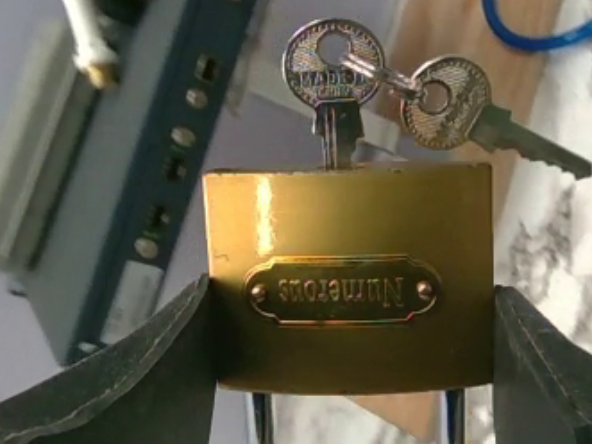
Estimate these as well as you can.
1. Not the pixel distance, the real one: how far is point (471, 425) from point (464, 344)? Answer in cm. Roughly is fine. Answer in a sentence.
I'd say 47cm.
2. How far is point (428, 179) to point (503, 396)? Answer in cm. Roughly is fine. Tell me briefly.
Looks like 4cm.
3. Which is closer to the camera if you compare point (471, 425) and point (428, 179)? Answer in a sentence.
Point (428, 179) is in front.
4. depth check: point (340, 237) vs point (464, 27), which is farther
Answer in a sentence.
My answer is point (464, 27).
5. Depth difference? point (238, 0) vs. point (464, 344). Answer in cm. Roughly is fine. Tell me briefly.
About 30cm.
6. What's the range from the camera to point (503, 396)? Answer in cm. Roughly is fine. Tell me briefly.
Looks like 12cm.
